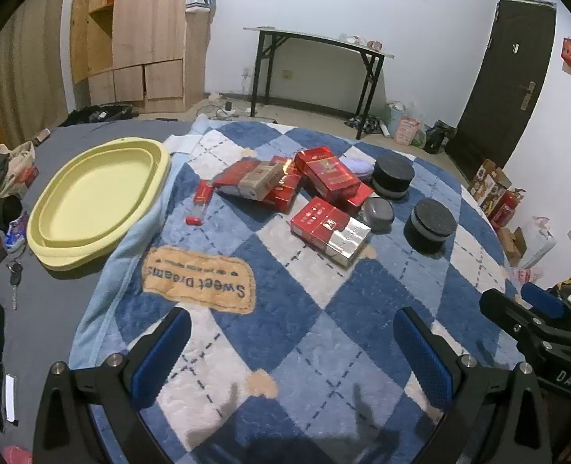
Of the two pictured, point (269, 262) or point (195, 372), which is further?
point (269, 262)

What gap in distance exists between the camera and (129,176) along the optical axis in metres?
0.332

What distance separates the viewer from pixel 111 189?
1.032 ft

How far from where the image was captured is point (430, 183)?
0.396 meters

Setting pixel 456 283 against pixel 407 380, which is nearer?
pixel 407 380

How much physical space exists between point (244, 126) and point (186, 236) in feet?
0.984

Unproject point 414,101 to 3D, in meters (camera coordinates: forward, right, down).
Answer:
(1.746, 1.173, -1.220)

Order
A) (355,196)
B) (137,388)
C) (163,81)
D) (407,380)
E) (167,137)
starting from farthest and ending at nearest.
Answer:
1. (163,81)
2. (167,137)
3. (355,196)
4. (407,380)
5. (137,388)

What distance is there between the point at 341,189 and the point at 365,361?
0.215 metres

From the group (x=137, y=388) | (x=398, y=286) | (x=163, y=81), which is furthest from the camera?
(x=163, y=81)

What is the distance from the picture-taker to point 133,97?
4.978ft

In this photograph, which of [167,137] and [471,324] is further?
[167,137]

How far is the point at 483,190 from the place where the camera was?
1.085 meters

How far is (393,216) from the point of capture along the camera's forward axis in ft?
1.003

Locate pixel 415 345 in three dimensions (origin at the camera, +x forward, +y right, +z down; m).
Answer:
(0.080, 0.053, 0.046)

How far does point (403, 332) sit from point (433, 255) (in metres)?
0.242

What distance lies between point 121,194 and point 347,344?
1.210 feet

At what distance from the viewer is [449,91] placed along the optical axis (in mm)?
1546

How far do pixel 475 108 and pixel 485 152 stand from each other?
0.471 m

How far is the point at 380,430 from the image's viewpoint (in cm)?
15.1

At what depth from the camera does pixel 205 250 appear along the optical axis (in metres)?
0.267

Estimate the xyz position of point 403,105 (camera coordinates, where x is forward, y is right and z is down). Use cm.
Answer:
(174.7, 104.9, -114.4)

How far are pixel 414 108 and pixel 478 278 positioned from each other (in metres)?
2.164
